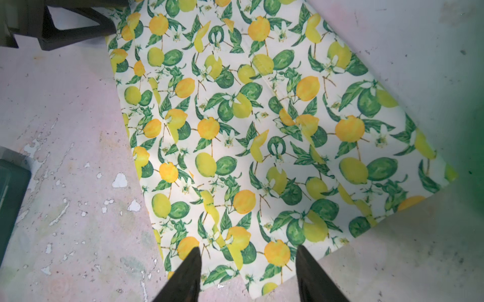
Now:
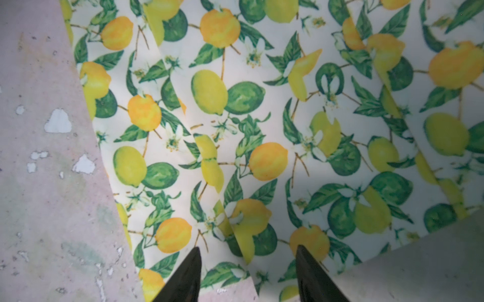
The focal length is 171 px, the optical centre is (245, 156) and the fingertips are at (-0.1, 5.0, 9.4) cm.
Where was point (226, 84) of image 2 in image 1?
[215, 159]
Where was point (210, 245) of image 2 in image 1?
[211, 253]
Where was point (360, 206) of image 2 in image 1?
[306, 224]
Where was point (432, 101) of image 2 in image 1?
[342, 151]
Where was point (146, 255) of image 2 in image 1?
[172, 262]
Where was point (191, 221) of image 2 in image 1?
[199, 238]
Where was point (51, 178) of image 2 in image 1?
[115, 216]
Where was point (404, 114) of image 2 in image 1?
[326, 161]
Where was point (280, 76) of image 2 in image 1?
[245, 149]
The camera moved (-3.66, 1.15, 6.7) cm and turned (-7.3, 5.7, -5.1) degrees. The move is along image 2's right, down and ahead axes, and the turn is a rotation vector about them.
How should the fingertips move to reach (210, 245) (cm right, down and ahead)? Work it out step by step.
Match in image 1: (211, 253)
Lens distortion: small
With the camera's turn undone = (211, 253) rotated by (7.3, -5.7, 5.1) degrees = (188, 224)
Parallax in x = 188 - 210 = -22 px
Pixels from centre = 188 - 245 = -57 px
Depth = (focal length × move right - pixels from centre × move ahead) / parallax = (171 × (-3.66) - (-57) × 6.7) / (-22) = (-625.86 - (-381.9)) / (-22) = -243.96 / (-22) = 11.1 cm
Right of the camera ≈ -2.3 cm
Down from the camera ≈ 5.4 cm
From the fingertips = (right, down, depth) - fingertips = (-2.3, 5.4, 11.1) - (-0.1, 5.0, 9.4) = (-2.2, 0.4, 1.7) cm
Between the fingers? maybe
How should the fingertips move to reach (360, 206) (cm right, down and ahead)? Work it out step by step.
Match in image 1: (306, 224)
Lens distortion: small
With the camera's turn undone = (306, 224) rotated by (7.3, -5.7, 5.1) degrees = (280, 202)
Parallax in x = 280 - 360 = -80 px
Pixels from centre = 280 - 245 = 35 px
Depth = (focal length × move right - pixels from centre × move ahead) / parallax = (171 × (-3.66) - 35 × 6.7) / (-80) = (-625.86 - 234.5) / (-80) = -860.36 / (-80) = 10.8 cm
Right of the camera ≈ 7.3 cm
Down from the camera ≈ 2.9 cm
From the fingertips = (right, down, depth) - fingertips = (7.3, 2.9, 10.8) - (-0.1, 5.0, 9.4) = (7.4, -2.1, 1.4) cm
Between the fingers? no
